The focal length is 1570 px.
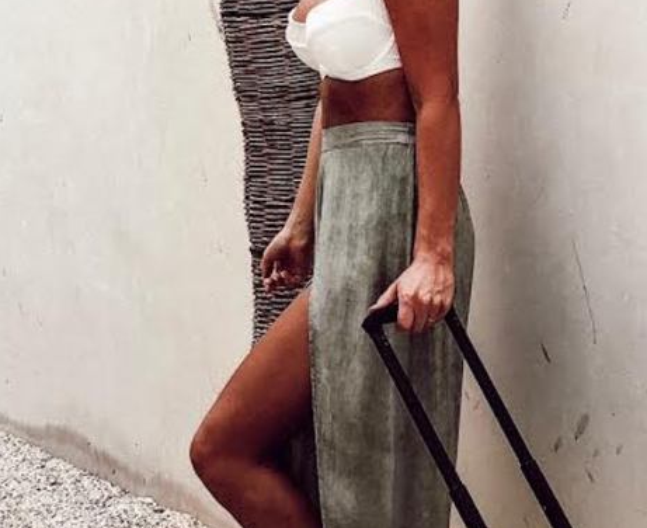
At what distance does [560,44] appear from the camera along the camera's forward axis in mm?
2849

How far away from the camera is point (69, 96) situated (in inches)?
197

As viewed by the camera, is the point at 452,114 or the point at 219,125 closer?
the point at 452,114

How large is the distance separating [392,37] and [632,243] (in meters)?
0.58

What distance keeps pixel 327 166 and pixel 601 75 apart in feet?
1.73

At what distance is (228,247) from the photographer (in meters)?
4.20

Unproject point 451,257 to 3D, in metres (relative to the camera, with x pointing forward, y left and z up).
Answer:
(2.47, -0.20, 0.01)

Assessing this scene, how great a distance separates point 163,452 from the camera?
463 centimetres

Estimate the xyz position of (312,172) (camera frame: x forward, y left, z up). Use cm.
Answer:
(293, 2, 17)

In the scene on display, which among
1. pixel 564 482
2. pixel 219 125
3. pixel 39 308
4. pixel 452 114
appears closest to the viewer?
pixel 452 114

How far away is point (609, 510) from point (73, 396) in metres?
2.71

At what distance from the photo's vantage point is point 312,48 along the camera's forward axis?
256 cm

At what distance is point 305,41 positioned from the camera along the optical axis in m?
2.62

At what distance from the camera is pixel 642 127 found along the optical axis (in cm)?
267

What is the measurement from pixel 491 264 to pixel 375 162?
25.7 inches

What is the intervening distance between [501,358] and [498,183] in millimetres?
355

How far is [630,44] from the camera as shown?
8.75 feet

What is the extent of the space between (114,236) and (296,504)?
86.8 inches

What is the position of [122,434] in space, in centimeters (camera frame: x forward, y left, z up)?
(488, 61, -52)

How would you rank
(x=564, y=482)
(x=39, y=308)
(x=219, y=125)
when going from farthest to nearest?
(x=39, y=308) > (x=219, y=125) > (x=564, y=482)

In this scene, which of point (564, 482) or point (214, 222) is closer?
point (564, 482)

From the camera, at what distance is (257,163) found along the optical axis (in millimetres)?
3459
